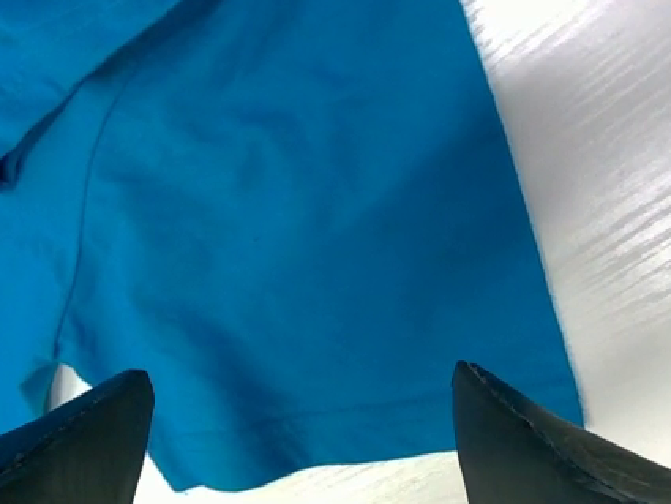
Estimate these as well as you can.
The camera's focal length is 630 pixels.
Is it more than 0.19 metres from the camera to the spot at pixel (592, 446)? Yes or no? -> no
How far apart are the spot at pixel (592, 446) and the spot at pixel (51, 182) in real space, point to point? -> 0.197 metres
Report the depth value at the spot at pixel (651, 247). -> 0.175 metres
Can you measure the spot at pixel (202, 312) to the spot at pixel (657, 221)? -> 0.146 metres
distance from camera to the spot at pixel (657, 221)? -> 0.173 metres
